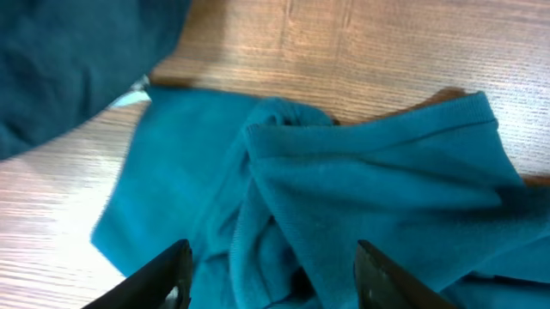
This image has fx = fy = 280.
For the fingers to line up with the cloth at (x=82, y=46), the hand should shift 79mm left.
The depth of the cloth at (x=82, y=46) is 114mm.
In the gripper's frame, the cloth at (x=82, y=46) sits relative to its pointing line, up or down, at 62mm up.
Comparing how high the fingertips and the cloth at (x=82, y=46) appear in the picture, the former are lower.
